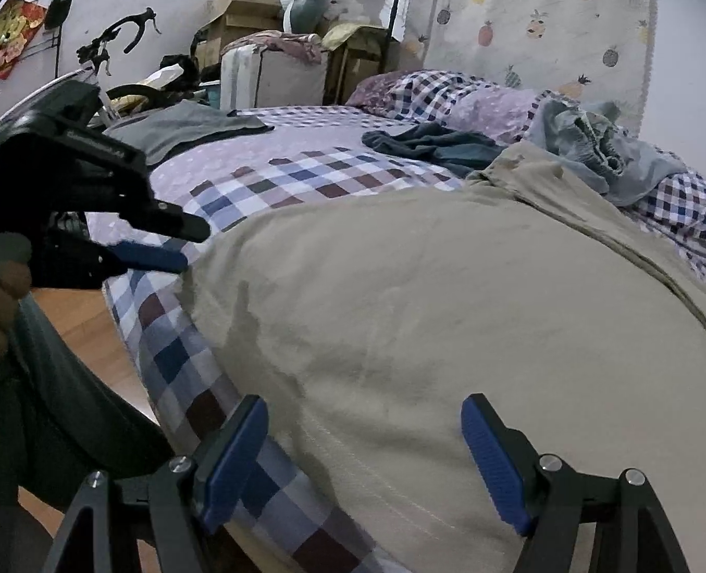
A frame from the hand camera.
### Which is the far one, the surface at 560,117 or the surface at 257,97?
surface at 257,97

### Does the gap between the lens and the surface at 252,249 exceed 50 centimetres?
nope

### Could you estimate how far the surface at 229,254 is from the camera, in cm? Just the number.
21.1

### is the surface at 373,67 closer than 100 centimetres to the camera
nope

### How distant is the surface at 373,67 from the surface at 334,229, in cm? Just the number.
152.7

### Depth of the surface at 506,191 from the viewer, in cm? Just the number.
39.4

